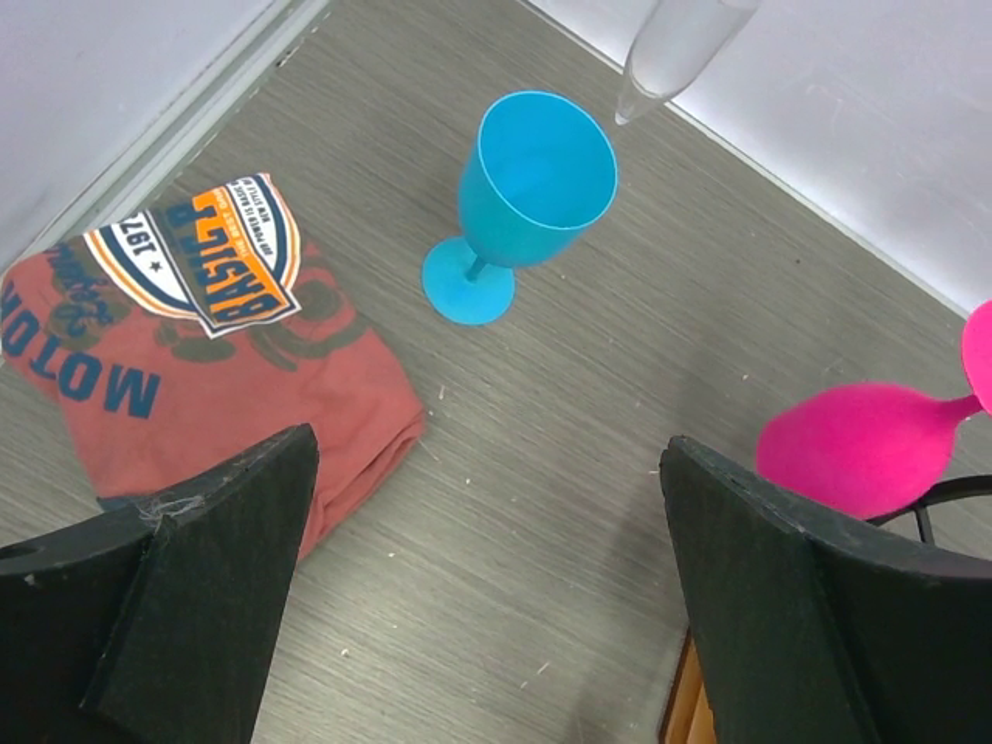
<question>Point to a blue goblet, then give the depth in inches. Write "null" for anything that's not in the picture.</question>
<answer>[527, 186], 15.8 in</answer>
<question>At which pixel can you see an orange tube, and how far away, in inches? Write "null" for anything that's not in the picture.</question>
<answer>null</answer>
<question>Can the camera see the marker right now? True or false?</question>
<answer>False</answer>
